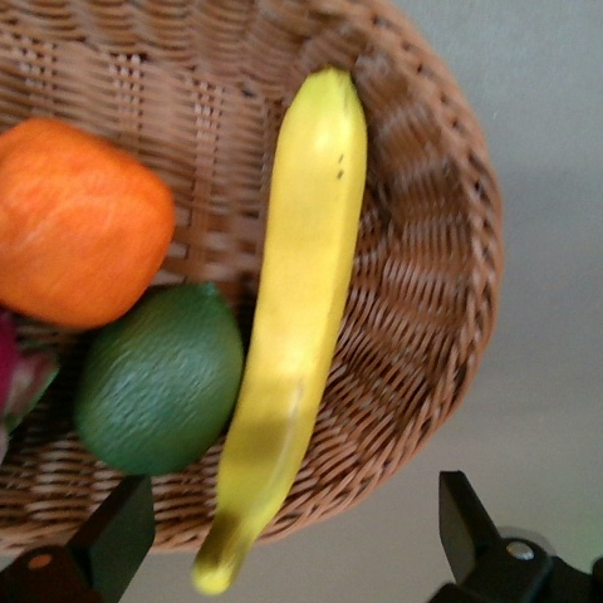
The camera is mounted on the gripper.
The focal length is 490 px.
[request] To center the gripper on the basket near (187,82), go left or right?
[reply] left
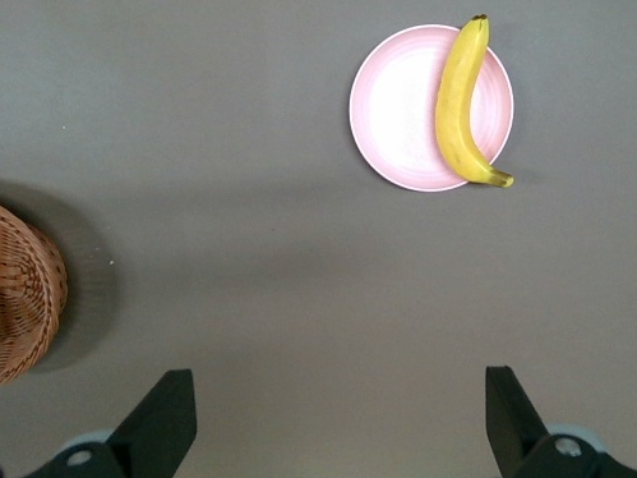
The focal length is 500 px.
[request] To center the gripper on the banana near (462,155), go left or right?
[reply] right
